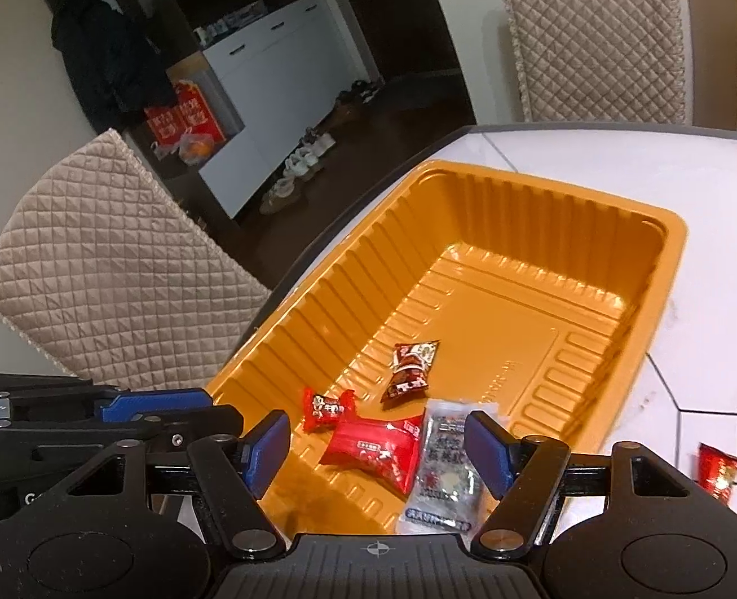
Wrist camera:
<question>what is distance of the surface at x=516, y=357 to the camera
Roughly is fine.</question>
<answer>27 centimetres.</answer>
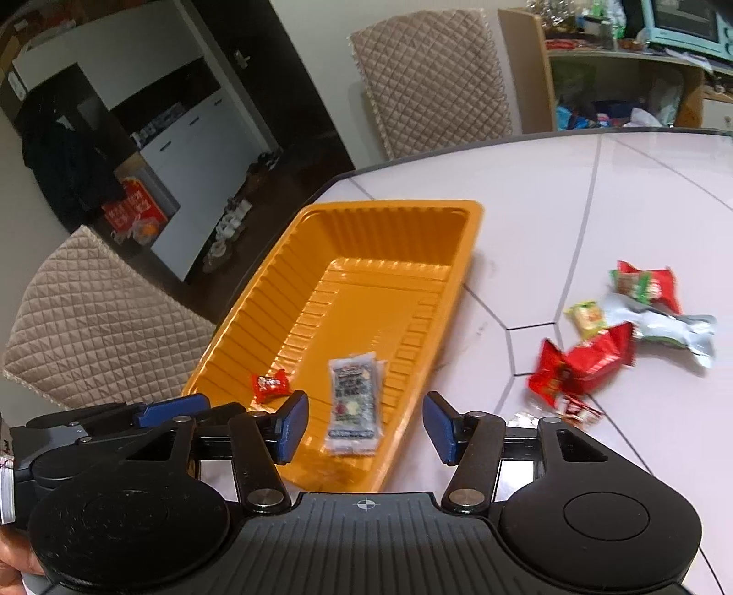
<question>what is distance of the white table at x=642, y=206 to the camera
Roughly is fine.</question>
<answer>30 centimetres.</answer>
